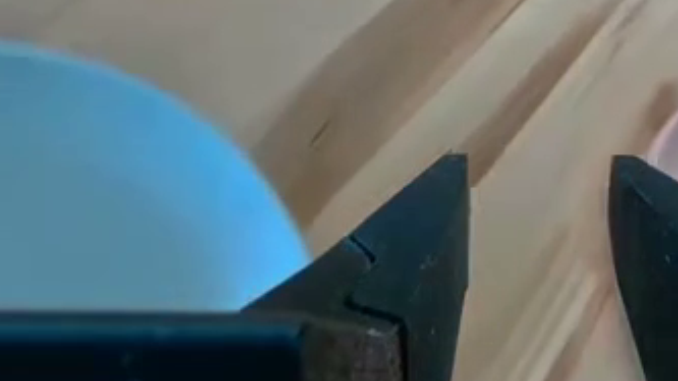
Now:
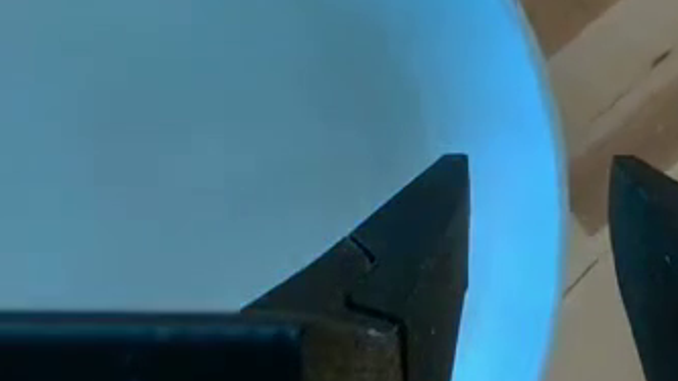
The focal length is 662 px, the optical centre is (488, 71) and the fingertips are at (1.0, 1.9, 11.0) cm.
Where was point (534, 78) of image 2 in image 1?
[298, 241]
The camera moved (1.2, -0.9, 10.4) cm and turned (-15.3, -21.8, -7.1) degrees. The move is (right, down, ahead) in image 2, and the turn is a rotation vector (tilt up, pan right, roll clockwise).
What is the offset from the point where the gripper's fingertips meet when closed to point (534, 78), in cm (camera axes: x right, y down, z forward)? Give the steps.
Match in image 1: (298, 241)
Lens distortion: small, but the point shifts too little to triangulate reliably
Depth ≈ 13.9 cm
Right of the camera = (x - centre x) * depth / focal length = (534 - 488) * 13.9 / 662 = 1.0 cm
Down from the camera = (y - centre y) * depth / focal length = (78 - 71) * 13.9 / 662 = 0.1 cm
Offset = (right, down, depth) - fingertips = (1.0, 0.1, 13.9) - (1.0, 1.9, 11.0) = (0.0, -1.8, 2.9) cm
Between the fingers? no
